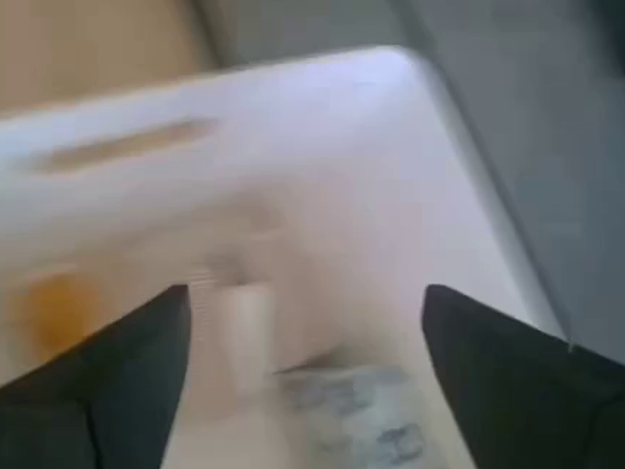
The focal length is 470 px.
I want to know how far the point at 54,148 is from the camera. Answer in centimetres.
Approximately 18.2 cm.
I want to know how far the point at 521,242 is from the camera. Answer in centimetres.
Approximately 184.2 cm.
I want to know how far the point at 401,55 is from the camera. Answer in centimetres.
Approximately 24.2 cm.
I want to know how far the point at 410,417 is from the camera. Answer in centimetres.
Approximately 31.2 cm.
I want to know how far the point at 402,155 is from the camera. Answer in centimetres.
Approximately 27.2 cm.
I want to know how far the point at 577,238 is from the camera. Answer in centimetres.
Approximately 199.1 cm.
